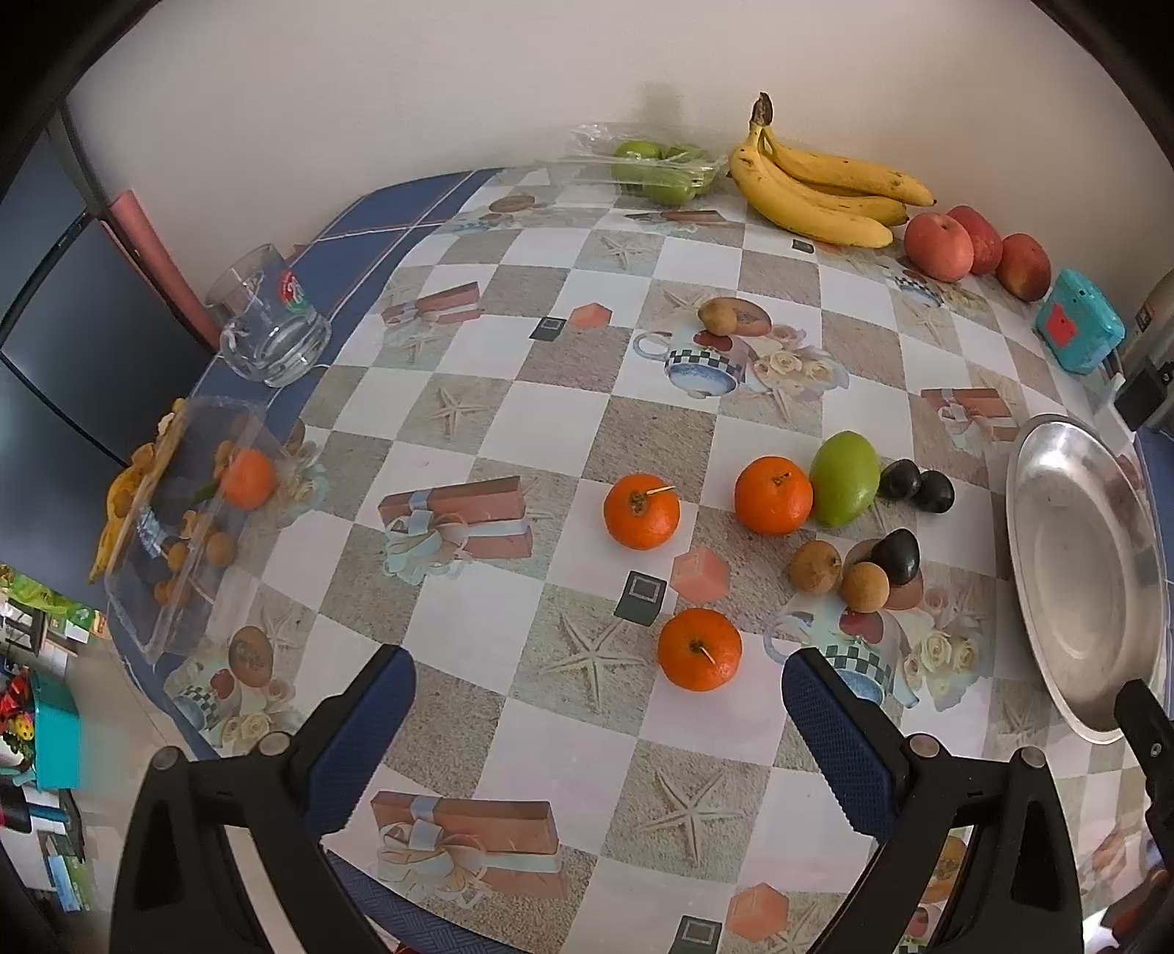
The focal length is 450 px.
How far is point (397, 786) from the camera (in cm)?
18.7
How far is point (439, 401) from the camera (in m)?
0.287
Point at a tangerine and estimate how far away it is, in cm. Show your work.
Pixel: (642, 518)
Edges: (603, 511), (679, 511)
Apparent span = 679 − 603 = 76 px
Actual span ≈ 3.6 cm
Distance = focal length × actual span / apparent span = 450 × 3.6 / 76 = 21.3 cm
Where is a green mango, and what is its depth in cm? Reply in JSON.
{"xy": [845, 468], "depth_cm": 19.9}
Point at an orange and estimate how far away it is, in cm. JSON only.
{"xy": [772, 492], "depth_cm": 19.9}
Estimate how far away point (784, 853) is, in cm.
15.5
